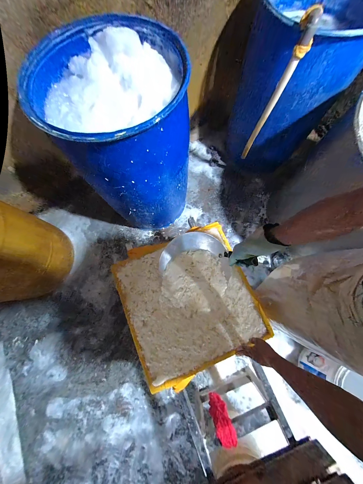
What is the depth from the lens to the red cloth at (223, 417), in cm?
86.9
